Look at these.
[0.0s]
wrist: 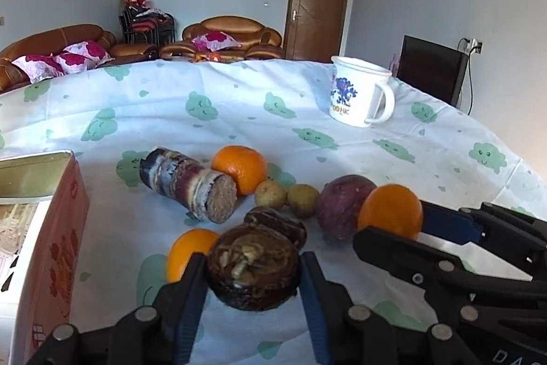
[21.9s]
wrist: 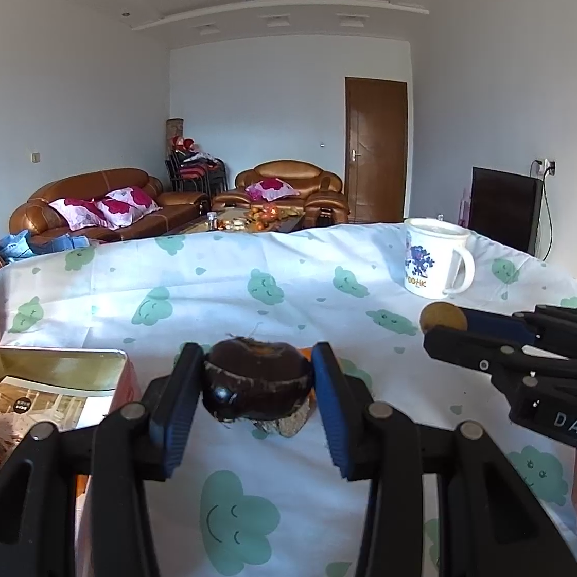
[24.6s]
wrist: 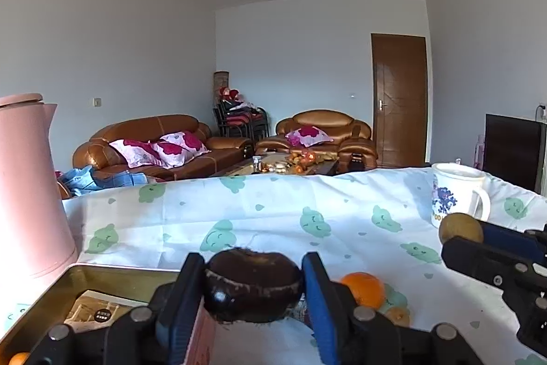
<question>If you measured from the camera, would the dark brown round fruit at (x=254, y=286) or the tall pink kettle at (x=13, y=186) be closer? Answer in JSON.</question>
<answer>{"value": "dark brown round fruit"}</answer>
